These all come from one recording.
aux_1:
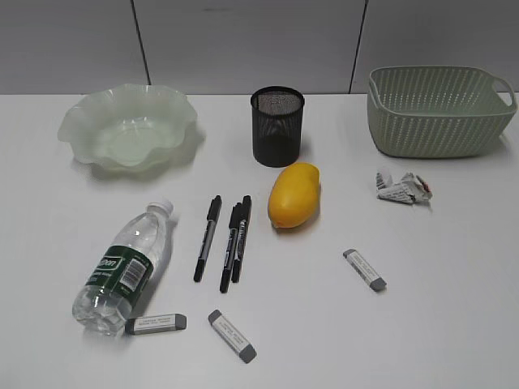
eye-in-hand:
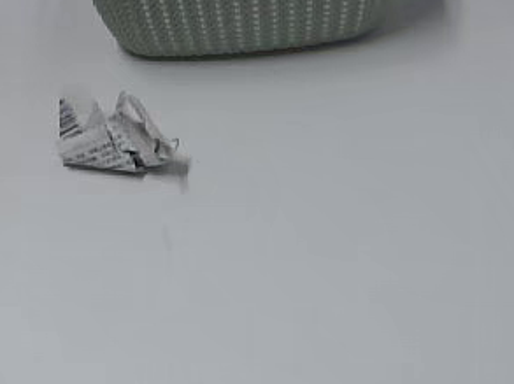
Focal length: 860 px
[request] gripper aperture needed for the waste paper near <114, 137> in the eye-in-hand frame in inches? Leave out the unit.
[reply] 1.7
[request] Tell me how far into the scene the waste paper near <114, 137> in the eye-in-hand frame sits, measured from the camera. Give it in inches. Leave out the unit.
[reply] 18.6
